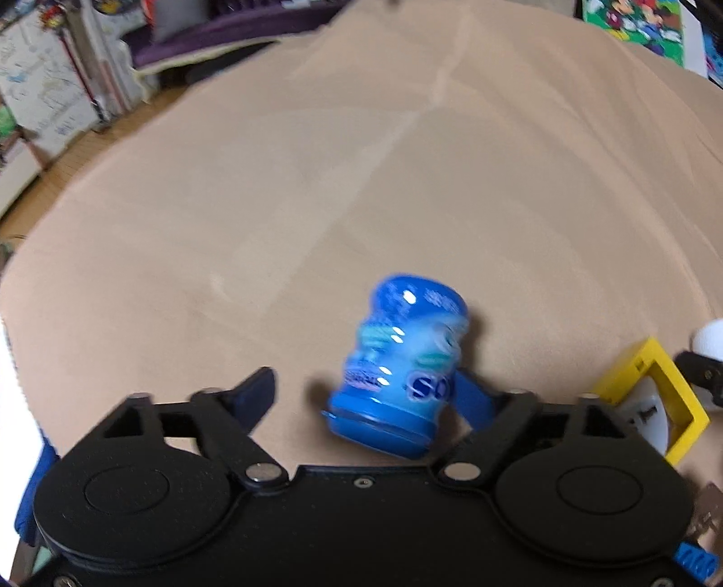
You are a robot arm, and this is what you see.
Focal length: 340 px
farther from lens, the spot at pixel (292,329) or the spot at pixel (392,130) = The spot at pixel (392,130)
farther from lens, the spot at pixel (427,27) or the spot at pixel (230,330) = The spot at pixel (427,27)
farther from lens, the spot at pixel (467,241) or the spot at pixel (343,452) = The spot at pixel (467,241)
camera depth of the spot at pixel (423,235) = 20.5 centimeters
